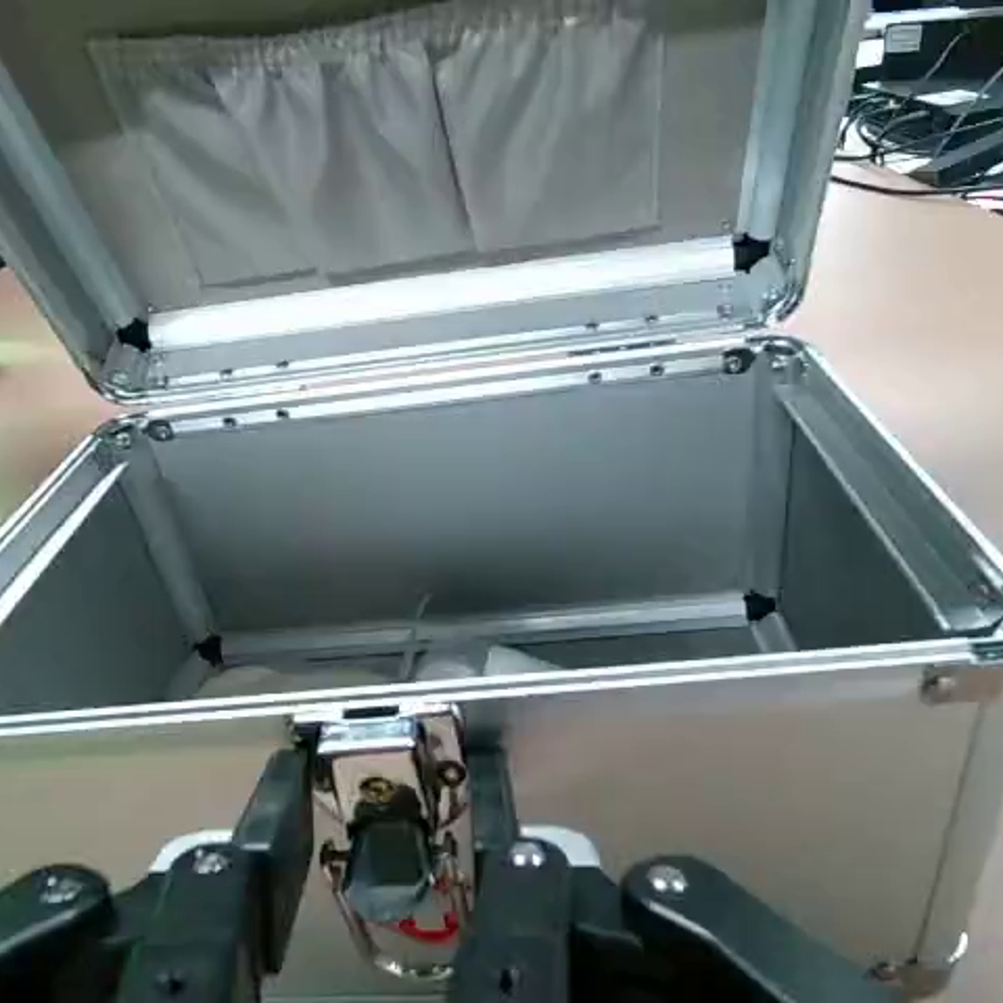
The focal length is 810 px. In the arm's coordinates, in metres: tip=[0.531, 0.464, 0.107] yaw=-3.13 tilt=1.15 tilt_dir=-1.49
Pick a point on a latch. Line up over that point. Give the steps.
Latch: at (393, 788)
Where the gripper would land: (391, 788)
Error right in the image ≈ 0.003 m
Error up in the image ≈ -0.009 m
Image right, in the arm's axes = (cos(yaw), sin(yaw)) = (cos(-3.13), sin(-3.13)) = (-1.000, -0.012)
Image up, in the arm's axes = (-sin(yaw), cos(yaw)) = (0.012, -1.000)
Move = error right × image right + error up × image up = 0.003 × (-1.000, -0.012) + (-0.009) × (0.012, -1.000) = (-0.003, 0.009) m
Target = tip + move = (0.531, 0.464) + (-0.003, 0.009) = (0.528, 0.473) m
Length of the move = √((-0.003)² + 0.009²) = 0.009 m
Lined up to begin with (within 0.02 m)? 0.009 < 0.02, so yes
